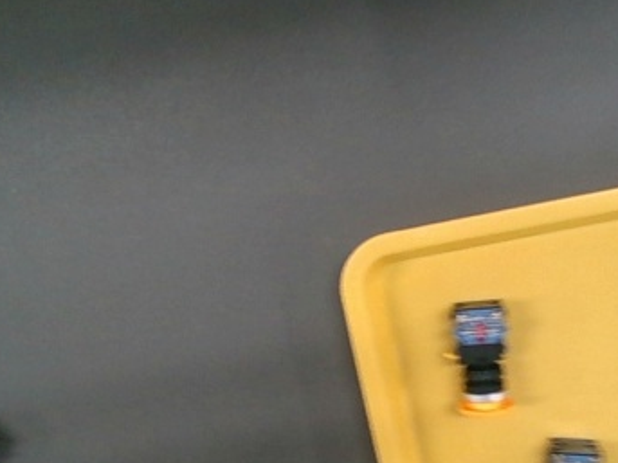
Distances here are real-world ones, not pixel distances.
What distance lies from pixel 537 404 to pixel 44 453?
394 millimetres

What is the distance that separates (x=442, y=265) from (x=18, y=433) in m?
0.369

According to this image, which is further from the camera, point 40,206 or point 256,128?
point 40,206

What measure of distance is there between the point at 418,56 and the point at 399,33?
0.067 feet

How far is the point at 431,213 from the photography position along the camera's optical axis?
485 millimetres

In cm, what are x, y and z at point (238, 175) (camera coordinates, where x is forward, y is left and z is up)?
(51.0, 4.9, 3.9)

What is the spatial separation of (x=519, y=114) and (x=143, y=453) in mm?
383

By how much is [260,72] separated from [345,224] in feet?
0.393

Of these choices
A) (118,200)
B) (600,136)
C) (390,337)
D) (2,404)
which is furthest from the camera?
(2,404)

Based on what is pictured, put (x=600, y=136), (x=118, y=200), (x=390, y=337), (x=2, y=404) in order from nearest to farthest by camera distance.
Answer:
(x=600, y=136), (x=390, y=337), (x=118, y=200), (x=2, y=404)

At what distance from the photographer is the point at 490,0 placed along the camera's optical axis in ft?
1.517

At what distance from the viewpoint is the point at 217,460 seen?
540 millimetres

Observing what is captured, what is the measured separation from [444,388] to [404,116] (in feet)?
0.639

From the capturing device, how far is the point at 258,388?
526 millimetres

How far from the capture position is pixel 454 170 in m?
0.478

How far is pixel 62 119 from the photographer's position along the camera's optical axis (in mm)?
532

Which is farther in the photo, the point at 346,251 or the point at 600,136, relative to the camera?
the point at 346,251

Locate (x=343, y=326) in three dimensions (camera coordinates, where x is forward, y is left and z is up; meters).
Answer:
(0.507, -0.026, -0.070)

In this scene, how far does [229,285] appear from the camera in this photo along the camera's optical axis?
521mm

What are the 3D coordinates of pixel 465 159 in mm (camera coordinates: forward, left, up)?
(476, -107, 49)

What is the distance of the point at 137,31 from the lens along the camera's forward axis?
1.681ft

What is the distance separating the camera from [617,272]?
0.461m

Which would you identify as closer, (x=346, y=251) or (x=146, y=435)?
(x=346, y=251)
